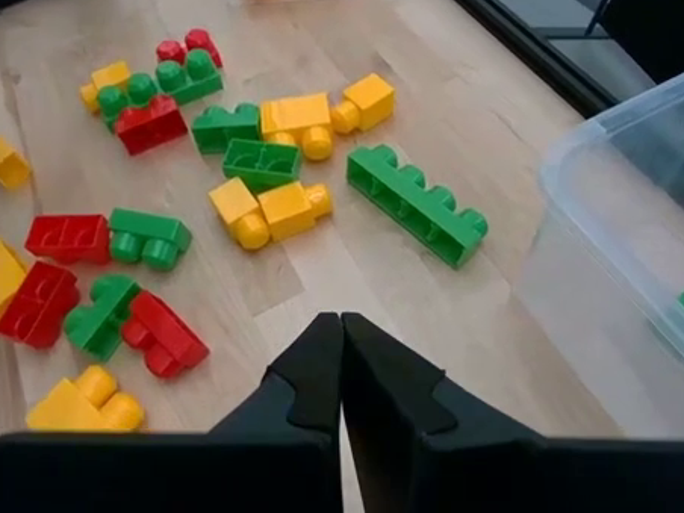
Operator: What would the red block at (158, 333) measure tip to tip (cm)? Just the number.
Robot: 6.4
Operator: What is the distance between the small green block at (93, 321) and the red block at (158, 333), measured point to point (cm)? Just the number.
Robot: 5.3
